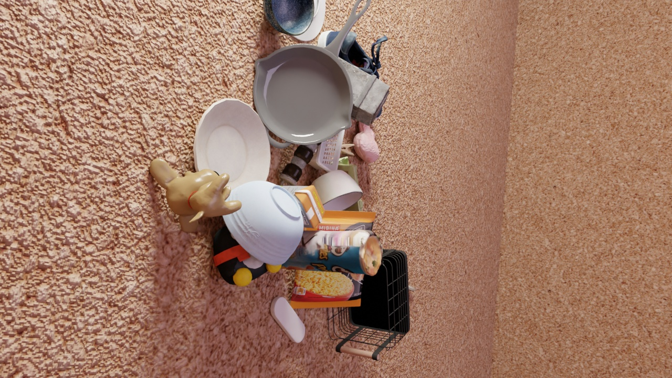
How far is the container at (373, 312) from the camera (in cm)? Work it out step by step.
Edge pixels: (406, 255), (329, 336)
Physical span across the line of sight ≈ 26.3 cm
Span in pixels = √((406 − 329)² + (336 − 255)²) = 112 px
Focal length ≈ 480 px
Depth = focal length × physical span ÷ span in pixels = 480 × 26.3 ÷ 112 = 112.7 cm
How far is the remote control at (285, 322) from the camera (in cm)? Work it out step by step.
Edge pixels: (273, 299), (302, 340)
Physical span across the line of sight ≈ 10.4 cm
Span in pixels = √((302 − 273)² + (340 − 299)²) = 50 px
Depth = focal length × physical span ÷ span in pixels = 480 × 10.4 ÷ 50 = 99.8 cm
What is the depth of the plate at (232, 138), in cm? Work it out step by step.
Edge pixels: (231, 98), (231, 188)
Physical span across the line of sight ≈ 15.6 cm
Span in pixels = 188 − 98 = 90 px
Depth = focal length × physical span ÷ span in pixels = 480 × 15.6 ÷ 90 = 83.2 cm
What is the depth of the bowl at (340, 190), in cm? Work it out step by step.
Edge pixels: (321, 202), (358, 183)
Physical span across the line of sight ≈ 9.0 cm
Span in pixels = √((358 − 321)² + (202 − 183)²) = 42 px
Depth = focal length × physical span ÷ span in pixels = 480 × 9.0 ÷ 42 = 102.9 cm
